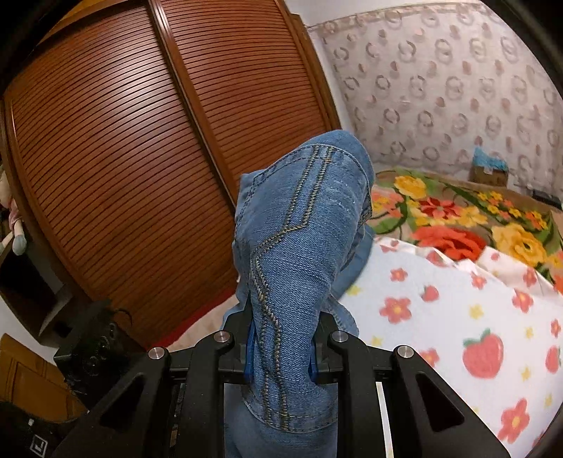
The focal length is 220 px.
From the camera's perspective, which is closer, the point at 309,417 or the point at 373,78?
the point at 309,417

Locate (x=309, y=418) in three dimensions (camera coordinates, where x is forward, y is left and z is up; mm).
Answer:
(77, -14, -80)

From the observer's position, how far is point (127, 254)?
594 mm

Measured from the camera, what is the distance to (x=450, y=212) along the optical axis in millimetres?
843

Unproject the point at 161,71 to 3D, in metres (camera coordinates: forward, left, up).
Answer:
(0.497, 0.387, 0.565)

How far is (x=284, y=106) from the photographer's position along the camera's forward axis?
0.819 metres

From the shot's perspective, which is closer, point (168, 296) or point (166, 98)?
point (166, 98)

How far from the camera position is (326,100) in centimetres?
94.8

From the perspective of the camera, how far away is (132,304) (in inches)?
24.66

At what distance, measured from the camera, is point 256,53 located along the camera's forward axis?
0.662m

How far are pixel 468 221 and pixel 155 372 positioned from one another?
3.803 ft

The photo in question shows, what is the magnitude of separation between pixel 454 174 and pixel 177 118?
190.1 cm

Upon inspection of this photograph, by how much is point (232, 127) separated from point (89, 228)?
58.8 cm

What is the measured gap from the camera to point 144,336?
669 mm

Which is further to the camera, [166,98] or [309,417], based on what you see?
[166,98]

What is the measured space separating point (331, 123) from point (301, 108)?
0.214 meters

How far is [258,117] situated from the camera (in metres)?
0.760

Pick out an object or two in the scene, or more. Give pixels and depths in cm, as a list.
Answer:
- jeans (299, 247): 10.0 cm
- wooden wardrobe doors (123, 159): 52.1 cm
